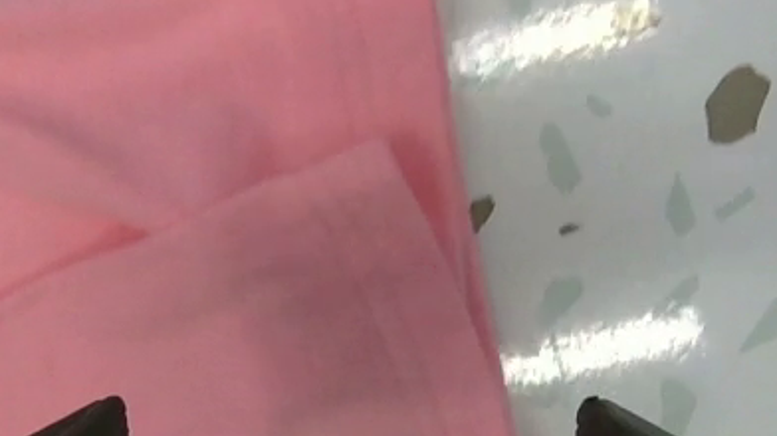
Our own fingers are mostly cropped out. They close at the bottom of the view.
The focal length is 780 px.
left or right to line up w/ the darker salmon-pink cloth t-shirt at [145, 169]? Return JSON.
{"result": "left"}

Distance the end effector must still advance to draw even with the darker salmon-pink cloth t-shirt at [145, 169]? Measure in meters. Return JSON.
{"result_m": 0.077}

